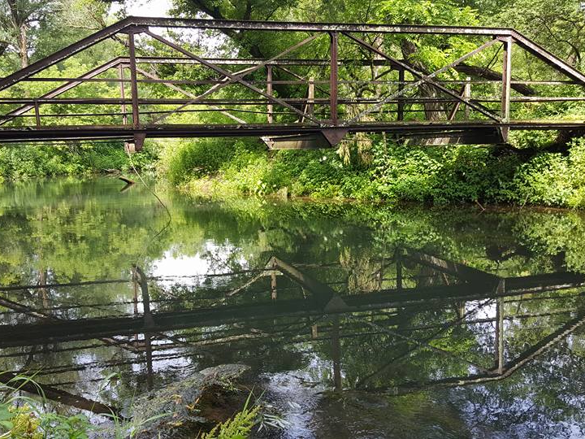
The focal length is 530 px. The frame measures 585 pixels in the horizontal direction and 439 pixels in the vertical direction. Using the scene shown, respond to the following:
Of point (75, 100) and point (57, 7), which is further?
point (57, 7)

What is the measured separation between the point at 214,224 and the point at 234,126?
463 centimetres

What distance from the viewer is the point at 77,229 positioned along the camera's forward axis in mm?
14332

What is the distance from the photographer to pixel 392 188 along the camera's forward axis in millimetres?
18590

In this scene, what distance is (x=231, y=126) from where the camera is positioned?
10.9 meters

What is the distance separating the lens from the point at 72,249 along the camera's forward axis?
37.8ft

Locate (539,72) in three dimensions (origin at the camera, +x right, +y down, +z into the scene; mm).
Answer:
(10799, -6436, 23807)

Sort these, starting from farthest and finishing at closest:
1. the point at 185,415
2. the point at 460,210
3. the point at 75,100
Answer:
the point at 460,210
the point at 75,100
the point at 185,415

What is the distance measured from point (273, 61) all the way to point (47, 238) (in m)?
7.13

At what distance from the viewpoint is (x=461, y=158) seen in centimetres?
1757

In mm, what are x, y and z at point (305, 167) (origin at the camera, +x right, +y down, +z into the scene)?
(532, -2078, 21341)

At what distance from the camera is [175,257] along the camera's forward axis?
10753mm

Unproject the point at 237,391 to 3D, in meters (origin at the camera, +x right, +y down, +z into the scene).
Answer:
(-0.47, 1.46, 4.47)

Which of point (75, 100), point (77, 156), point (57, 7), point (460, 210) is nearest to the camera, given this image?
point (75, 100)

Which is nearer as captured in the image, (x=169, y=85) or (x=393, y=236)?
(x=393, y=236)

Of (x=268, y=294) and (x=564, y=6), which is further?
(x=564, y=6)

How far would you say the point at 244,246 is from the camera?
1160 centimetres

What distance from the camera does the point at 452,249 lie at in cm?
1066

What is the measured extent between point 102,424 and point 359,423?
6.32ft

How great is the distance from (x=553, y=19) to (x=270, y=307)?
17703mm

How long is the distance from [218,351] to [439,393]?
7.53 ft

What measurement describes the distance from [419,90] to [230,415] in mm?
16417

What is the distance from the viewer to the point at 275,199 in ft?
70.6
